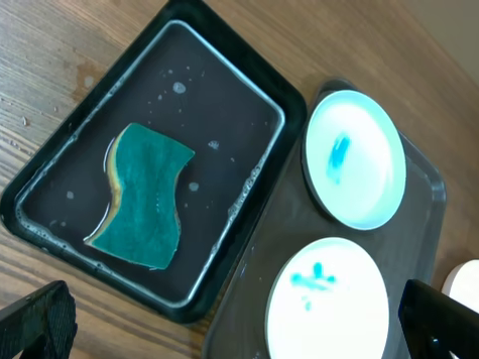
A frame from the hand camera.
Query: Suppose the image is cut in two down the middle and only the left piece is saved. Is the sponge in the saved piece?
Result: Yes
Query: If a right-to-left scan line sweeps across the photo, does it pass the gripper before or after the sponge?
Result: Before
